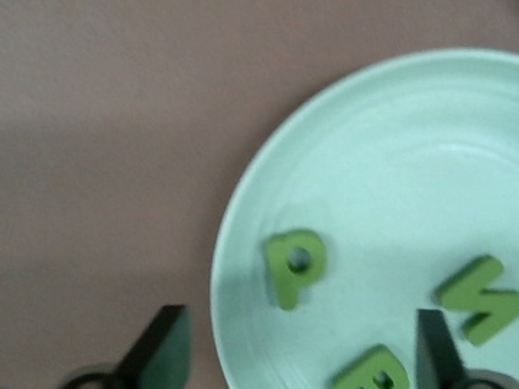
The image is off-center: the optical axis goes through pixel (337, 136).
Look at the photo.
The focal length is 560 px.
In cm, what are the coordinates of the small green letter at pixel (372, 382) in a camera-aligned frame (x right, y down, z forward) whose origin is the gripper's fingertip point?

2.5, 4.2, 7.2

